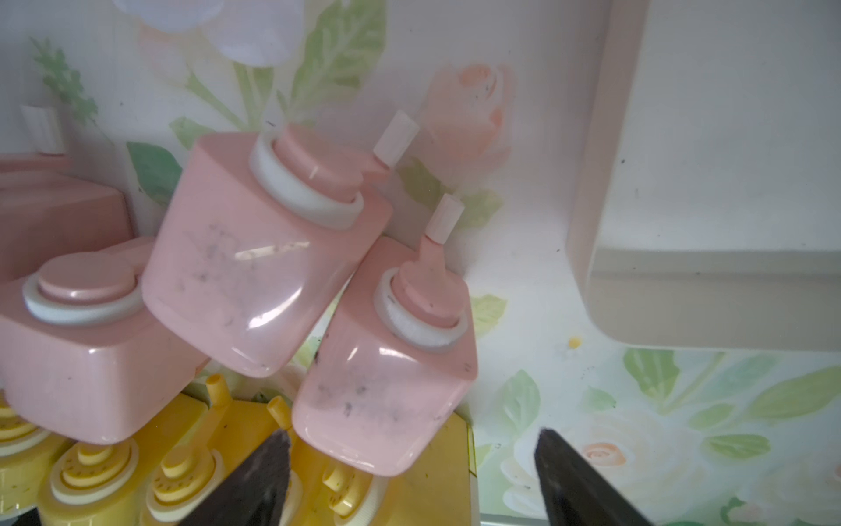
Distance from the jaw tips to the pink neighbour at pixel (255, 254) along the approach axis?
13 millimeters
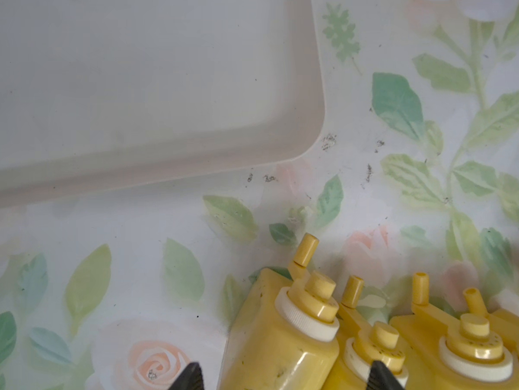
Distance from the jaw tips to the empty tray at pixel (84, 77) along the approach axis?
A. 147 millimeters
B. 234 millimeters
A
